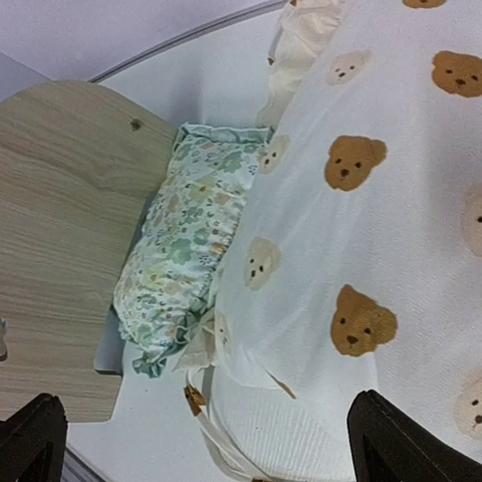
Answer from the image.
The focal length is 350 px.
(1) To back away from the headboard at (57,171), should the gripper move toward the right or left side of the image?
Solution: right
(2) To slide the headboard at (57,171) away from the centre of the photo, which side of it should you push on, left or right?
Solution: right
